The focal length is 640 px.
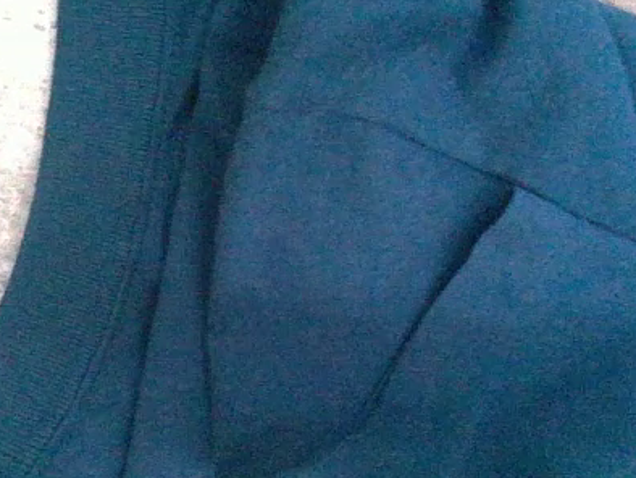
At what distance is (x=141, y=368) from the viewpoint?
146mm

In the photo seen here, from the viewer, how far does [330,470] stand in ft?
0.52

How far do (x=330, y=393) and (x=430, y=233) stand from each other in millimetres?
47

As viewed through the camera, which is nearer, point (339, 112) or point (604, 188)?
point (339, 112)

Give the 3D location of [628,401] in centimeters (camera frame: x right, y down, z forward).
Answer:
(8.4, 4.4, 17.6)

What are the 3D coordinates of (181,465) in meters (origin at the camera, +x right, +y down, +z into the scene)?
(-0.033, 0.054, 0.146)

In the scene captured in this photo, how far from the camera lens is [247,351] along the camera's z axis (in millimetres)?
149

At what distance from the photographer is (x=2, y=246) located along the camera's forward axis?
13.4 cm

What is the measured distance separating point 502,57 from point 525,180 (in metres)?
0.03

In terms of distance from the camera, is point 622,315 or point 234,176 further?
point 622,315

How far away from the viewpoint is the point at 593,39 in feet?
0.55

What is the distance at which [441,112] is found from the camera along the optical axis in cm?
16.0

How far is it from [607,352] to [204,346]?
0.11 meters

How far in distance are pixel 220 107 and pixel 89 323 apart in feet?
0.19

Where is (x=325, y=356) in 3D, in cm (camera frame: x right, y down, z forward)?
(0.2, 2.9, 15.7)

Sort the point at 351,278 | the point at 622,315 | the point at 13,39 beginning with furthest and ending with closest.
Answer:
1. the point at 622,315
2. the point at 351,278
3. the point at 13,39

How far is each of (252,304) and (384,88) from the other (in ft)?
0.19

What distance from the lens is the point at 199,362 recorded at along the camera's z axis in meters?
0.15

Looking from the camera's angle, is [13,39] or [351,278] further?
[351,278]

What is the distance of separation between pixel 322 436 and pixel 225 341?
3.6 centimetres

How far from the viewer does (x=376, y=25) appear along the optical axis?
0.15 metres

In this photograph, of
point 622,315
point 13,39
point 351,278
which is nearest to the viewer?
point 13,39

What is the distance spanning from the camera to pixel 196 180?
14.8 centimetres
